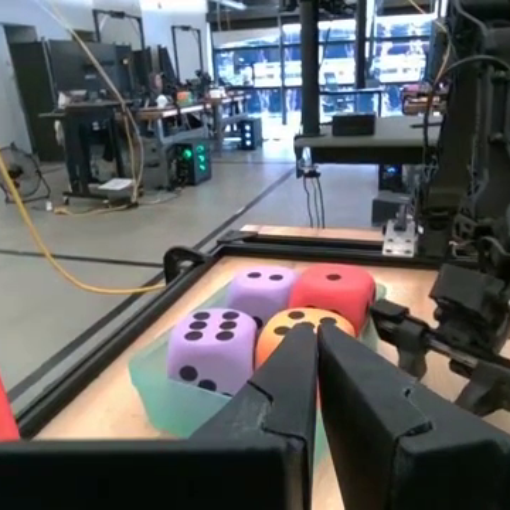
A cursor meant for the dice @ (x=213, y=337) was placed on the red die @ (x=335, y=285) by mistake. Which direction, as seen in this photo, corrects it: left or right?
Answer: left
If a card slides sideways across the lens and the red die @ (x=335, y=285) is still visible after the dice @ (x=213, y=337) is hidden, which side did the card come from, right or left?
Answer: left
